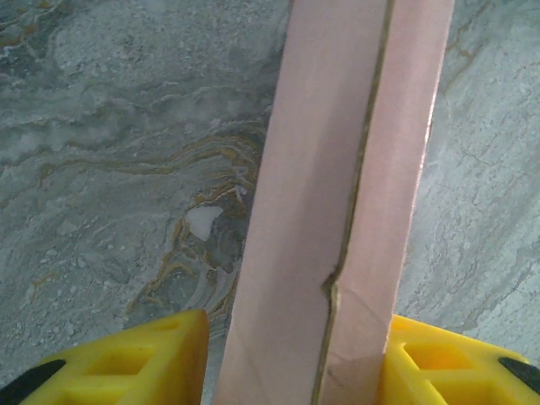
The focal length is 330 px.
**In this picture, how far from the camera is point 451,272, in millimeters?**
208mm

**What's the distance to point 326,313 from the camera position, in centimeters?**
6.6cm

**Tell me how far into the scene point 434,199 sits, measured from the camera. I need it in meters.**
0.206m

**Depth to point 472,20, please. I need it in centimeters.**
20.7cm

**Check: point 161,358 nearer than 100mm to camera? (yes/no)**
yes

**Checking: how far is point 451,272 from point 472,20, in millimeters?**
160mm

